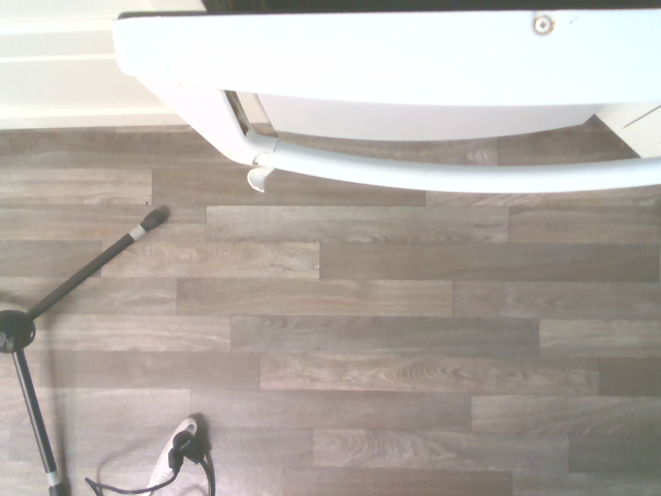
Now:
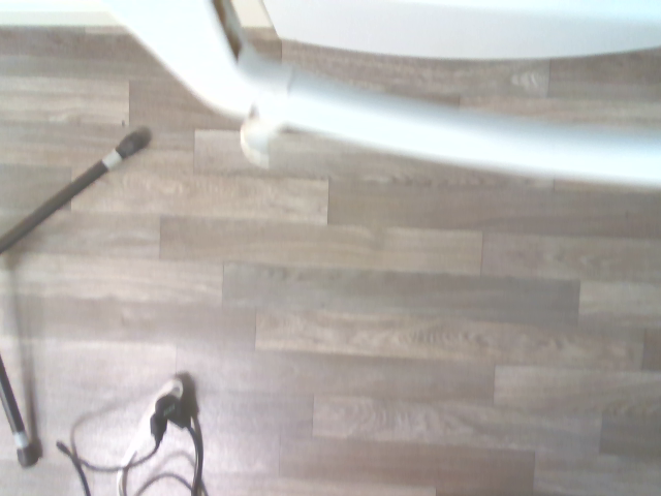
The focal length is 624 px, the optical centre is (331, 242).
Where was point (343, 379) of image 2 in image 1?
[338, 414]
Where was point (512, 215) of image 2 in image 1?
[476, 264]
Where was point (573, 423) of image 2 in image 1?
[543, 445]
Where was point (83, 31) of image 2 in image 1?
[113, 128]
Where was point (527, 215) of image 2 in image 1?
[488, 264]
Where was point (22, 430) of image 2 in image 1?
[54, 470]
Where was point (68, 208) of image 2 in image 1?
[99, 274]
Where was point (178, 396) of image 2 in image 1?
[192, 433]
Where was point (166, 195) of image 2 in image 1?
[182, 260]
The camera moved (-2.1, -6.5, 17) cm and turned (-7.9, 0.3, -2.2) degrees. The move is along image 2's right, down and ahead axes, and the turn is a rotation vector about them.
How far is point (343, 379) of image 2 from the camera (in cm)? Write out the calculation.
Same point in image 1: (338, 414)
Lens distortion: small
Without the rotation = (338, 414) rotated by (7.9, -0.3, 2.2) degrees = (330, 324)
Shift in y = 324 − 379 = -55 px
Pixels from centre = 324 − 242 = 82 px
Depth = (focal length × move down − pixels from centre × move ahead) / shift = (624 × (-6.5) − 82 × 17) / (-55) = (-4056 − 1394) / (-55) = -5450 / (-55) = 99.1 cm
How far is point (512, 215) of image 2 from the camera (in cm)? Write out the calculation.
Same point in image 1: (476, 264)
Lens distortion: small
Without the rotation = (476, 264) rotated by (7.9, -0.3, 2.2) degrees = (474, 183)
Shift in x = 474 − 512 = -38 px
Pixels from centre = 474 − 331 = 143 px
Depth = (focal length × move right − pixels from centre × move ahead) / shift = (624 × (-2.1) − 143 × 17) / (-38) = (-1310.4 − 2431) / (-38) = -3741.4 / (-38) = 98.5 cm
